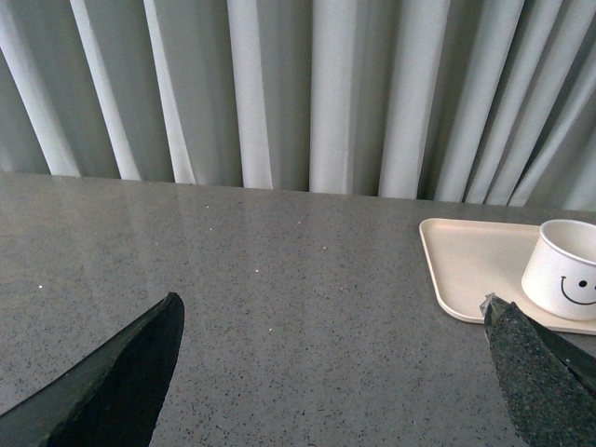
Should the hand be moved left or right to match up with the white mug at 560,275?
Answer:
right
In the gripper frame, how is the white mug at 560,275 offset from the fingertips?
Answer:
Right: 27.7 cm / down: 17.4 cm / forward: 24.3 cm.
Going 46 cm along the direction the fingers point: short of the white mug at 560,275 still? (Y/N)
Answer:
N.
